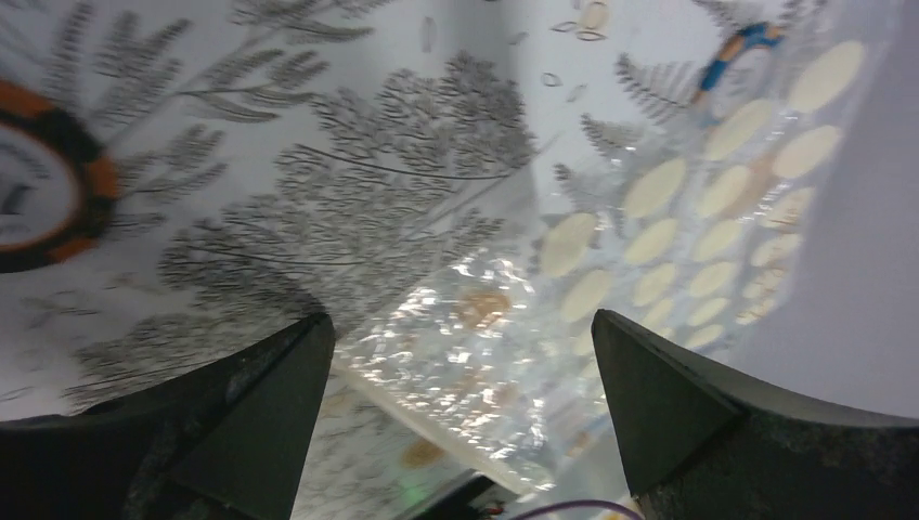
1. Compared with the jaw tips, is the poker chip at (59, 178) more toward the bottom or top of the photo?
top
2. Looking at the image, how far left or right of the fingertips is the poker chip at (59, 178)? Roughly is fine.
0.08 metres left
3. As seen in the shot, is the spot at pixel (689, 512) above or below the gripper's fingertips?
below
